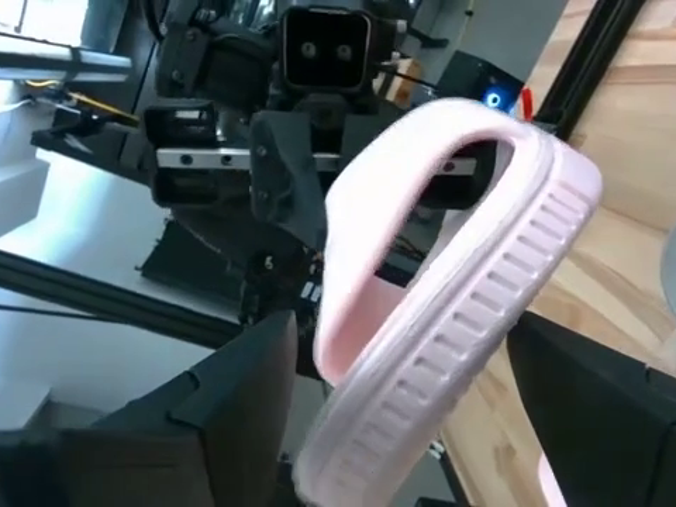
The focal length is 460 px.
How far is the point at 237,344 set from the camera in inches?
3.30

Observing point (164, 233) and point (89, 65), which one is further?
point (164, 233)

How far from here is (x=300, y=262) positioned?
203.9cm

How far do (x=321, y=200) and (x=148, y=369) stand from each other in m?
4.859

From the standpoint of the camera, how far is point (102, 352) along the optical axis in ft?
14.643

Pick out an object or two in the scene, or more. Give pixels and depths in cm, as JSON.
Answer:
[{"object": "slide", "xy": [444, 283], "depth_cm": 9.3}]

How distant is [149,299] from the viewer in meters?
0.627

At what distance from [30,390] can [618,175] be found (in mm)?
5352

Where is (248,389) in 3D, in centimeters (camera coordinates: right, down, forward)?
(-1.3, 2.0, 7.0)

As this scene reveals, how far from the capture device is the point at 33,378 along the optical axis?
4487mm

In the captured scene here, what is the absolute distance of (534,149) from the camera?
0.098 metres

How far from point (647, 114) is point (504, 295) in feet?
1.728

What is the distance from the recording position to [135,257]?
4.758 meters

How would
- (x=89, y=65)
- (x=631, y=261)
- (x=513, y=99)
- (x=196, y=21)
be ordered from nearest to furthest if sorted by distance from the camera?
(x=196, y=21)
(x=631, y=261)
(x=513, y=99)
(x=89, y=65)

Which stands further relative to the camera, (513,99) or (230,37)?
(513,99)

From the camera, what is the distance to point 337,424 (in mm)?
95

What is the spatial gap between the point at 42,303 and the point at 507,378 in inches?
23.66

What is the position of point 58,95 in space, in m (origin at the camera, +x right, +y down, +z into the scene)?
(-2.558, -1.456, 4.345)
